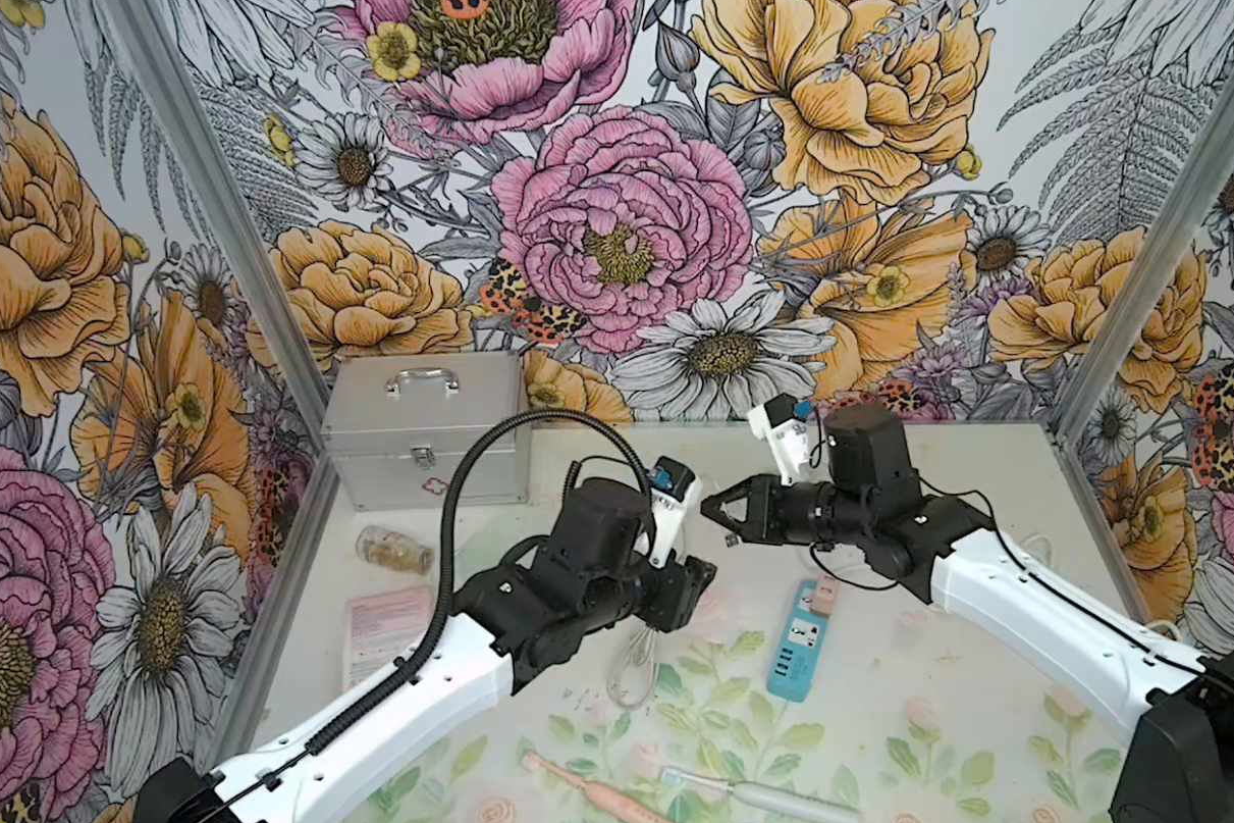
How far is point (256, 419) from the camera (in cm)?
107.1
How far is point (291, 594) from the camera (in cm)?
107.2
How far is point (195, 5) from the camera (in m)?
0.813
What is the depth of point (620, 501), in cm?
59.7
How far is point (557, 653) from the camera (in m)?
0.568
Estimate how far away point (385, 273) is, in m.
1.059
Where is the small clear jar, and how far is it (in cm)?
(375, 545), 104.6 cm
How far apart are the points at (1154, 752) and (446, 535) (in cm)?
48.2
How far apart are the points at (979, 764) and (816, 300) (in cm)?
63.9
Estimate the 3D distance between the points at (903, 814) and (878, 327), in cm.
66.3
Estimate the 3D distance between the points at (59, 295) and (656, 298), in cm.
67.1
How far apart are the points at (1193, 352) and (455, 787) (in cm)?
104.6
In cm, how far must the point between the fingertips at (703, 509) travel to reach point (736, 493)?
5.1
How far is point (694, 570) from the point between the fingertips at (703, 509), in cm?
12.4
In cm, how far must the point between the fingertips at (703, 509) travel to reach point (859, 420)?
21.3
